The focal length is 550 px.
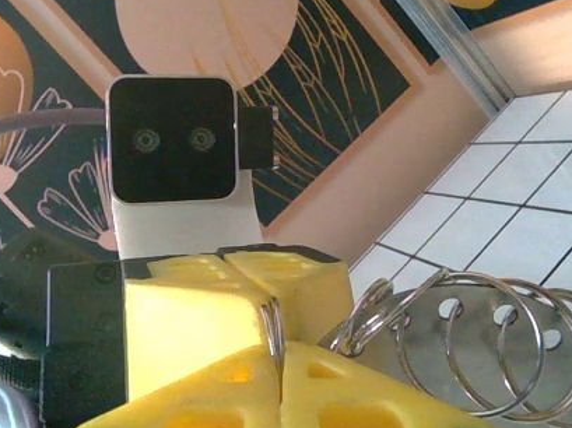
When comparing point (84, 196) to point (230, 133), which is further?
point (84, 196)

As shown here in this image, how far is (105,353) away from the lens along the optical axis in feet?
0.536

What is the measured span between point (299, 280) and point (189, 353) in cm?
2.5

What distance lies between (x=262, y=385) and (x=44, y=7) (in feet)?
2.422

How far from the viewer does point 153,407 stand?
2.80 inches

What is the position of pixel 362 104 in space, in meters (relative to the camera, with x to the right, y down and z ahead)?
(0.114, -0.163, 0.812)

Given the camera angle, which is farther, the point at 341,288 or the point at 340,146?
the point at 340,146

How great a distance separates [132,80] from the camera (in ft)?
0.562

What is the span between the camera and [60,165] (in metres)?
0.709

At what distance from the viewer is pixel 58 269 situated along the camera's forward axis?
0.541 feet

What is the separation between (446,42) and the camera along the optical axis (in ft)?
2.675

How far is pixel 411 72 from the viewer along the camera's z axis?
0.827 metres

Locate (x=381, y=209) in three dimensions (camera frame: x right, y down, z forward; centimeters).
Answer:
(14.1, -0.8, 83.0)

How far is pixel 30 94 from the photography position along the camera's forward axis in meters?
0.690

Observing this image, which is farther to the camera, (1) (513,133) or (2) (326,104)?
(2) (326,104)

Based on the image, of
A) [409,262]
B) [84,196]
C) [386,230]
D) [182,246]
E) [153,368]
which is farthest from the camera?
[386,230]

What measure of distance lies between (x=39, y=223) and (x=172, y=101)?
60.5cm

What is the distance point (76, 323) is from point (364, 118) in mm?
698

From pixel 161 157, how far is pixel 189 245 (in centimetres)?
3.1

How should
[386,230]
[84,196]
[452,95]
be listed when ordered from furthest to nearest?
[452,95] > [386,230] > [84,196]

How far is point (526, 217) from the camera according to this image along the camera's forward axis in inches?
22.54

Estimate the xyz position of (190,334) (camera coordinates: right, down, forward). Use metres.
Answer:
(-0.018, 0.023, 0.106)

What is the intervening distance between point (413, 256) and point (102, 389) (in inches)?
21.58
